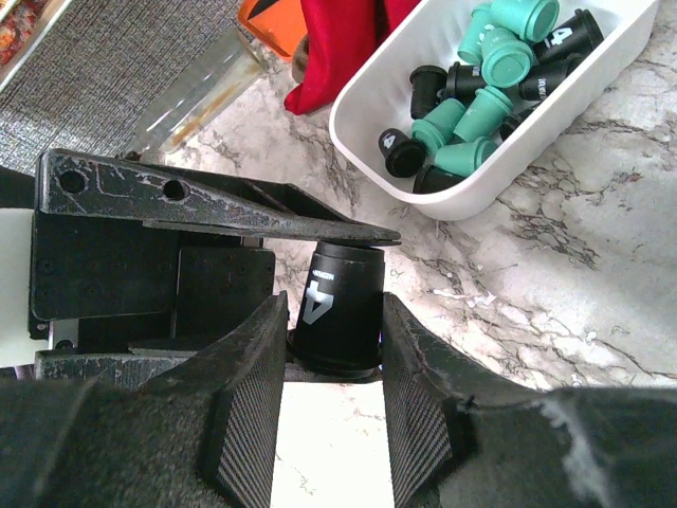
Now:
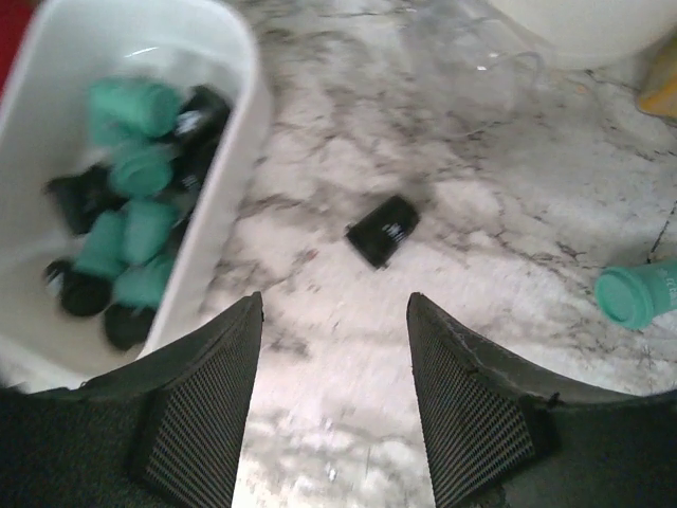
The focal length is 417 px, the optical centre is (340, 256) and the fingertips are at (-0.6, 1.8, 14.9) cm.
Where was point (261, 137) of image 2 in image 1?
[626, 64]
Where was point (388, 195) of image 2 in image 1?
out of view
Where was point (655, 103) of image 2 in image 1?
out of view
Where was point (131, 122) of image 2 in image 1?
[514, 25]
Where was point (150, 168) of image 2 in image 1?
[518, 58]
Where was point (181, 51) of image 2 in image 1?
out of view
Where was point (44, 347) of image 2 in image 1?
[381, 175]
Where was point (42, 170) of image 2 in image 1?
[414, 62]
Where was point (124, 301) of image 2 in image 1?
[440, 164]
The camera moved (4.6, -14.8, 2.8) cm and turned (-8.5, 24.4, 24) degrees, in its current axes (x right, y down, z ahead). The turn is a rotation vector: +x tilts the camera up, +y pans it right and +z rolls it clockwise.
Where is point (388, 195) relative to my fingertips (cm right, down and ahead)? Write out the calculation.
Match in image 1: out of view, so can't triangulate
Depth ≈ 27.9 cm
Right of the camera = (x − centre x) × depth / focal length = (388 − 340) × 27.9 / 417 = 3.2 cm
Down from the camera = (y − centre y) × depth / focal length = (195 − 256) × 27.9 / 417 = -4.1 cm
From the fingertips = (right, down, depth) − fingertips = (3.2, -4.1, 27.9) − (-0.6, 1.8, 14.9) = (3.8, -5.9, 13.0) cm
Would the fingertips close on that exact spot? no
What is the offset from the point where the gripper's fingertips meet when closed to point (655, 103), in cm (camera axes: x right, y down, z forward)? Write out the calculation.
Match in image 1: out of view, so can't triangulate
Depth ≈ 23.6 cm
Right of the camera ≈ 18.1 cm
Down from the camera ≈ -8.8 cm
From the fingertips = (right, down, depth) − fingertips = (18.1, -8.8, 23.6) − (-0.6, 1.8, 14.9) = (18.7, -10.6, 8.7) cm
Would the fingertips close on that exact spot? no
